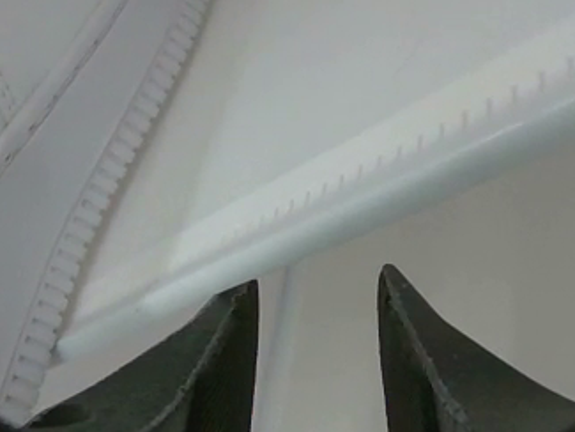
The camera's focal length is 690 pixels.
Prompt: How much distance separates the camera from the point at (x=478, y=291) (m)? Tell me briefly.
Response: The z-distance from the camera to the point at (x=478, y=291) is 0.30 m.

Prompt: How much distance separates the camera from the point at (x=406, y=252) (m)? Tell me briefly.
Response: The z-distance from the camera to the point at (x=406, y=252) is 0.36 m.

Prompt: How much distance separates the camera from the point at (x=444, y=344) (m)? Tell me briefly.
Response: The z-distance from the camera to the point at (x=444, y=344) is 0.10 m.

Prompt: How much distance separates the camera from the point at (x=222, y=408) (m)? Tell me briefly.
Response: The z-distance from the camera to the point at (x=222, y=408) is 0.09 m.

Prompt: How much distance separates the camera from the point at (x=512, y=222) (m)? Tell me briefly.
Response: The z-distance from the camera to the point at (x=512, y=222) is 0.31 m.

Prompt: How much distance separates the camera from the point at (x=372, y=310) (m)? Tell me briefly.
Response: The z-distance from the camera to the point at (x=372, y=310) is 0.35 m.

